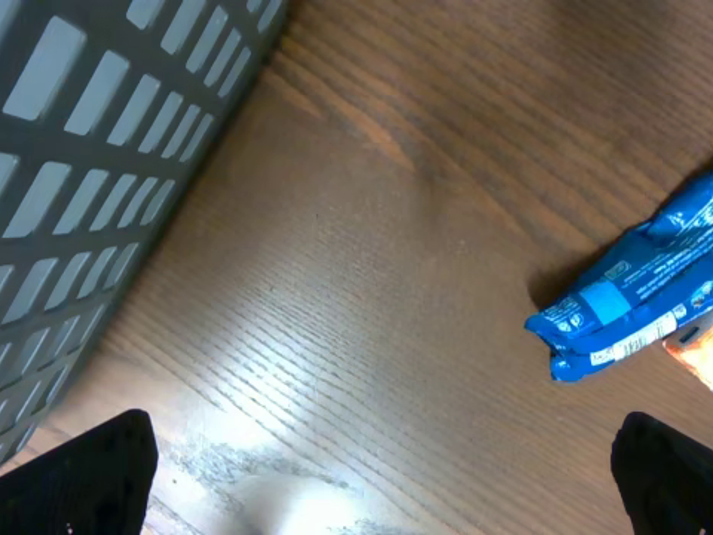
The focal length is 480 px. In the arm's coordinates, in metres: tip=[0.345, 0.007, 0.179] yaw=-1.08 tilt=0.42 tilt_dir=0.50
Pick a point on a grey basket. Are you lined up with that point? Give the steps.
Grey basket: at (72, 95)
Going straight down, the gripper lands at: (379, 312)
Offset right in the picture ≈ -0.086 m
Offset up in the picture ≈ 0.080 m
Picture right, in the arm's axes = (cos(yaw), sin(yaw)) = (cos(-1.08), sin(-1.08)) = (0.471, -0.882)
Picture up, in the arm's axes = (-sin(yaw), cos(yaw)) = (0.882, 0.471)
Move = offset right × picture right + offset up × picture up = -0.086 × (0.471, -0.882) + 0.080 × (0.882, 0.471) = (0.030, 0.114) m
Goal = tip + move = (0.345, 0.007) + (0.030, 0.114) = (0.375, 0.121) m
Distance to move = √(0.030² + 0.114²) = 0.118 m
Lined up (within 0.02 m)? 0.118 ≥ 0.02, so no
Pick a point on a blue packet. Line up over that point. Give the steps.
Blue packet: at (695, 253)
Going straight down, the gripper lands at: (379, 312)
Offset right in the picture ≈ 0.168 m
Offset up in the picture ≈ 0.037 m
Picture right, in the arm's axes = (cos(yaw), sin(yaw)) = (cos(-1.08), sin(-1.08)) = (0.471, -0.882)
Picture up, in the arm's axes = (-sin(yaw), cos(yaw)) = (0.882, 0.471)
Move = offset right × picture right + offset up × picture up = 0.168 × (0.471, -0.882) + 0.037 × (0.882, 0.471) = (0.112, -0.131) m
Goal = tip + move = (0.345, 0.007) + (0.112, -0.131) = (0.457, -0.124) m
Distance to move = √(0.112² + (-0.131)²) = 0.172 m
Lined up to begin with (within 0.02 m)? 0.172 ≥ 0.02, so no
